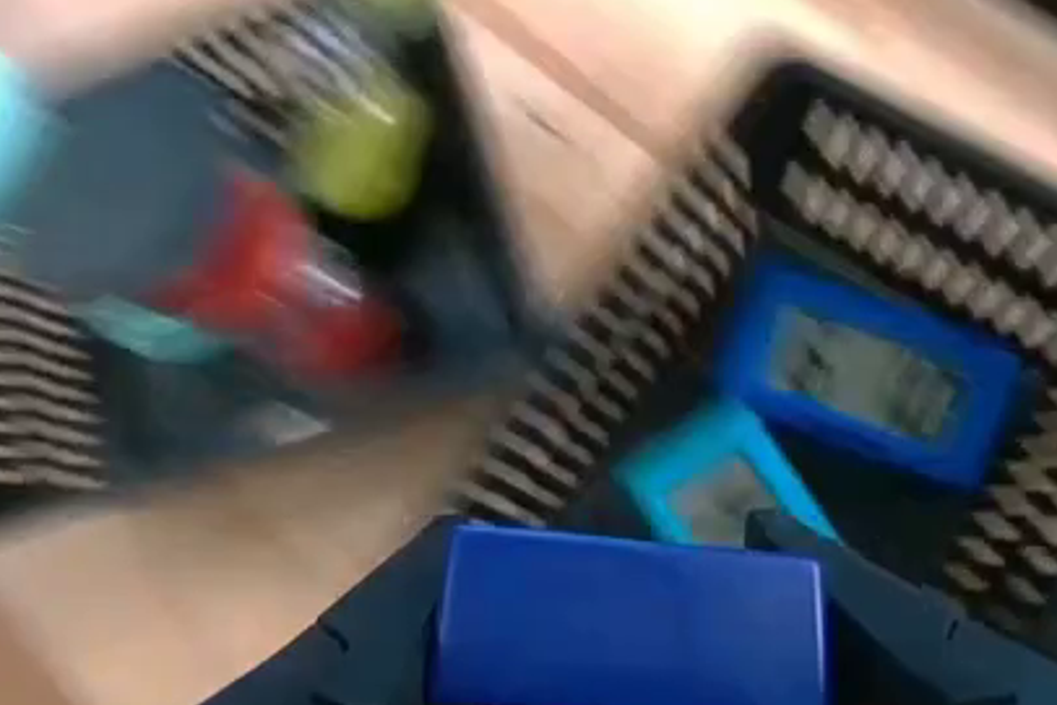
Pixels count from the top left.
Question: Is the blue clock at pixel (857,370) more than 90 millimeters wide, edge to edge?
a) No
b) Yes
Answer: a

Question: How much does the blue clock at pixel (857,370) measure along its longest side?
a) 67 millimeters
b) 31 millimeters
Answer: a

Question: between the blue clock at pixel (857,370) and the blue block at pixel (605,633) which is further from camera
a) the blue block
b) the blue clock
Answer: b

